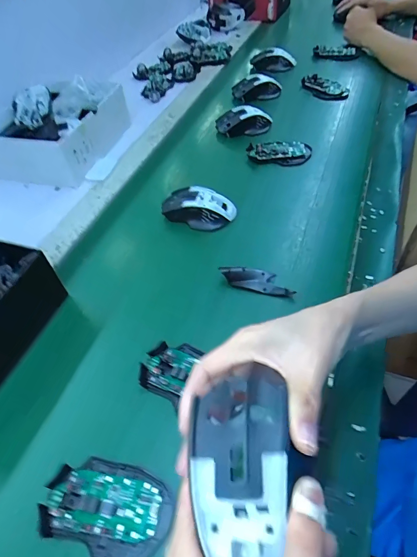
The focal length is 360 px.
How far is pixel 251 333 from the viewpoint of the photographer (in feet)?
0.816

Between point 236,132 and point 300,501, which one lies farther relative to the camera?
point 236,132

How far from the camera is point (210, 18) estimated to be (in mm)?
1204

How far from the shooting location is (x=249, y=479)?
18.6 cm

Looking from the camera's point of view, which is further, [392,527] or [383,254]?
[383,254]

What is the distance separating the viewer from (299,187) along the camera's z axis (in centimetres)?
59.2

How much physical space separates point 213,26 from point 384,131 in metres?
0.836

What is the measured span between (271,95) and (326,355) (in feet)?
2.421

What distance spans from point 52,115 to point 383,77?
720 mm

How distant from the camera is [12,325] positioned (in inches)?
18.02

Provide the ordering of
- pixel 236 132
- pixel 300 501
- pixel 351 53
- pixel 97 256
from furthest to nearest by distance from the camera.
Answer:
pixel 97 256, pixel 351 53, pixel 236 132, pixel 300 501

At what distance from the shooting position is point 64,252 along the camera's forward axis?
21.98 inches

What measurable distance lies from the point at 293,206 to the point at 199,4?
1.284 m

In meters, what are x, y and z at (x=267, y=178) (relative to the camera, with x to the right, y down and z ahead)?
(0.102, -0.174, 0.632)

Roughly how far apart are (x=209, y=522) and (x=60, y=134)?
2.220 feet

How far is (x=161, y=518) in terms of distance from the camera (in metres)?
0.311

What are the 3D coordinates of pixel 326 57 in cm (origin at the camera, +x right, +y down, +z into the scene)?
(29.2, -54.6, 89.7)

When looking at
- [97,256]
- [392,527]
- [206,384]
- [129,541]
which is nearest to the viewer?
[206,384]

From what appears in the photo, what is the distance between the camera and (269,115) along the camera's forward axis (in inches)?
29.41

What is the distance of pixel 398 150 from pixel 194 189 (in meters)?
0.347

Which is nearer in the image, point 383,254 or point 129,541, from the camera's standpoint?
point 129,541

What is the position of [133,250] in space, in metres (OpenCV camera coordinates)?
(-0.249, -0.093, 1.202)

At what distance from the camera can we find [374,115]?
70.6 centimetres
